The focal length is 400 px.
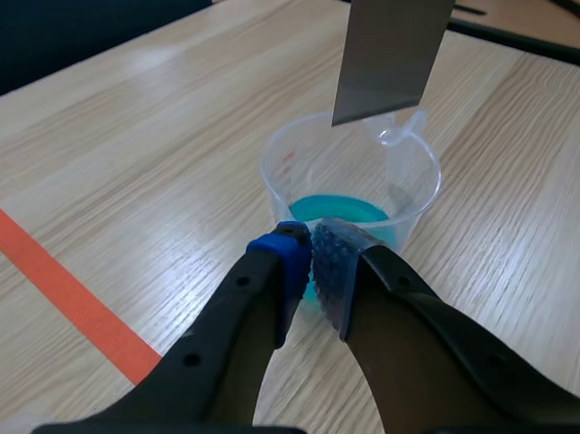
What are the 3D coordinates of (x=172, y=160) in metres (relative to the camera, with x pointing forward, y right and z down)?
(0.342, -0.100, -0.049)

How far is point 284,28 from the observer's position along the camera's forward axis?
52.6 cm

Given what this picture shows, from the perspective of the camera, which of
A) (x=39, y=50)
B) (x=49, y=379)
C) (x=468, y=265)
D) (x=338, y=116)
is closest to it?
(x=338, y=116)

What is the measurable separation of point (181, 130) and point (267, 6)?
0.307 meters

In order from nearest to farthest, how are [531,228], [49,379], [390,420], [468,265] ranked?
[390,420]
[49,379]
[468,265]
[531,228]

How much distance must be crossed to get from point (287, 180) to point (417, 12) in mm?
127

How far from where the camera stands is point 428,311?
3.01 inches

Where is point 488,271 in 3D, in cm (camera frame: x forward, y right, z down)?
(27.1, 13.3, 3.7)

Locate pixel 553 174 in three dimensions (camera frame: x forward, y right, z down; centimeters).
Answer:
(34.0, 22.1, -3.6)

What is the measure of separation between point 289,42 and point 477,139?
25.7 centimetres

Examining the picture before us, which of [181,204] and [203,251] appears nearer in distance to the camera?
[203,251]

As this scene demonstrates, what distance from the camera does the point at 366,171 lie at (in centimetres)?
26.7

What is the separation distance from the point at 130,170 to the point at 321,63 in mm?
252

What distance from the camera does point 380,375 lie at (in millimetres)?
94

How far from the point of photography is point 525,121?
392mm

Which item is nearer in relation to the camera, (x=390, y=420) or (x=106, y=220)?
(x=390, y=420)

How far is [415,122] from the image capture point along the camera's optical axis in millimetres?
241

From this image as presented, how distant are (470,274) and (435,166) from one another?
3.78 inches

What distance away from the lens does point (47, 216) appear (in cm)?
29.6

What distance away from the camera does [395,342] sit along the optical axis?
0.281 feet

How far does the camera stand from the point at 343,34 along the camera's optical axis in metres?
0.515

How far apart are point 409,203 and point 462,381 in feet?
0.593

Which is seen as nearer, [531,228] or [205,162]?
[531,228]
